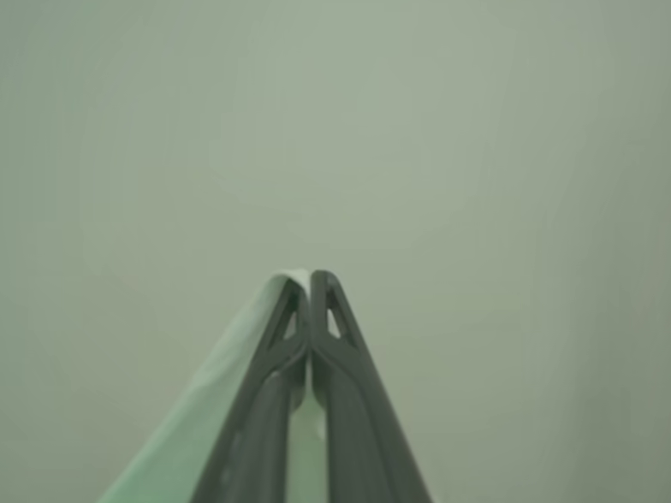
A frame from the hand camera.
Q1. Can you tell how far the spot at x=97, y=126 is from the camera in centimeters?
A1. 44.5 cm

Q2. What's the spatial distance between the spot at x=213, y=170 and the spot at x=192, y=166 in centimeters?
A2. 2.4 cm

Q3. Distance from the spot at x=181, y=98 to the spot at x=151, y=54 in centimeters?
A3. 6.0 cm

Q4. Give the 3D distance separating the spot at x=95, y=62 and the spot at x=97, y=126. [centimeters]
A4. 7.2 cm

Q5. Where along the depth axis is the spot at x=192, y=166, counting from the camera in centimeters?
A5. 46.1 cm

